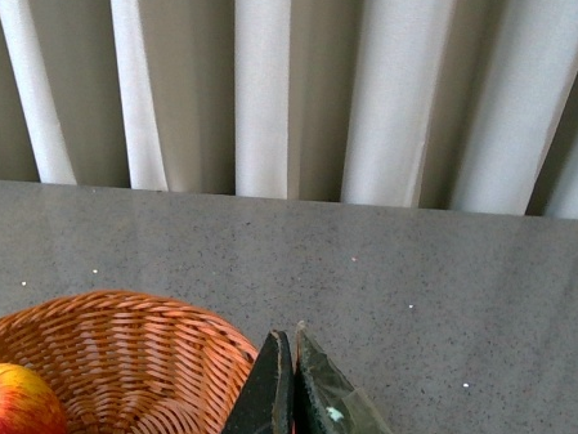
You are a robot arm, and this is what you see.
Estimate the camera's range to the spot at pixel (107, 281). A rough figure will do. Write numbers in words.
Answer: Forty-seven centimetres
Need depth of the spot at pixel (487, 143) from the camera. A rough figure will do. Write numbers in words.
Answer: Fifty-eight centimetres
Range to the spot at pixel (540, 309)? A rough figure will do. Write numbers in words.
Answer: Forty-eight centimetres
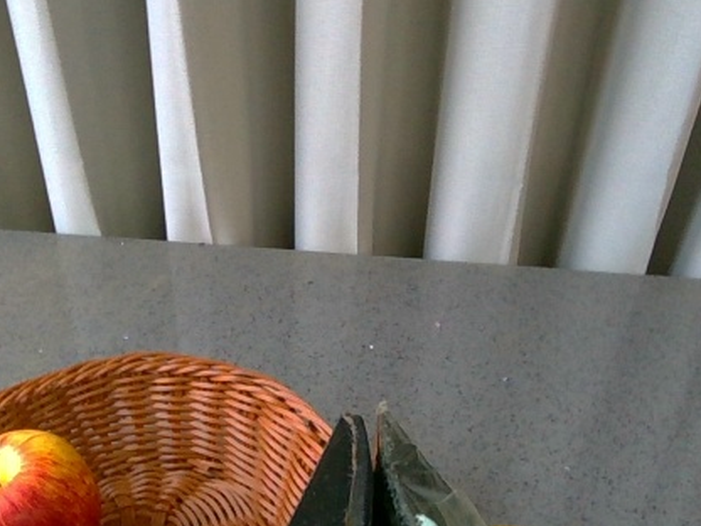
Estimate the camera's range to the spot at pixel (100, 226). A rough figure will do. Write numbers in words.
Answer: Sixty-seven centimetres
Need depth of the spot at pixel (652, 290) from the camera. A rough figure will do. Write numbers in words.
Answer: Sixty-three centimetres
Range to the spot at pixel (565, 316)? A rough figure will do. Write numbers in words.
Answer: Fifty-nine centimetres
